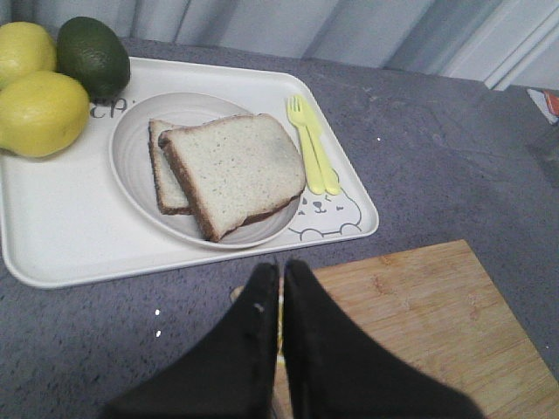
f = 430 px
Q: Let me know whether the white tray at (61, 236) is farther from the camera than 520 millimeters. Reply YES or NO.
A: NO.
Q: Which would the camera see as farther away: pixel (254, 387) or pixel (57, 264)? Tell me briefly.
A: My answer is pixel (57, 264).
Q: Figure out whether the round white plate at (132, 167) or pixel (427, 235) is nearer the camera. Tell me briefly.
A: The round white plate at (132, 167) is in front.
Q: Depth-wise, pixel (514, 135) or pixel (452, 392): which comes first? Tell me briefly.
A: Pixel (452, 392) sits closer.
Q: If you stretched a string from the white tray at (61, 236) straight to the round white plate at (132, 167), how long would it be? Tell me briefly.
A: ~98 millimeters
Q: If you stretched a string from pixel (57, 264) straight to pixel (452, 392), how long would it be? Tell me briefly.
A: It comes to 334 millimeters.
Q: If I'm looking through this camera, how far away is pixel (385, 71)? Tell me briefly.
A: Pixel (385, 71) sits about 768 millimeters away.
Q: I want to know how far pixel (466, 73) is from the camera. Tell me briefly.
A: Looks like 868 millimeters.
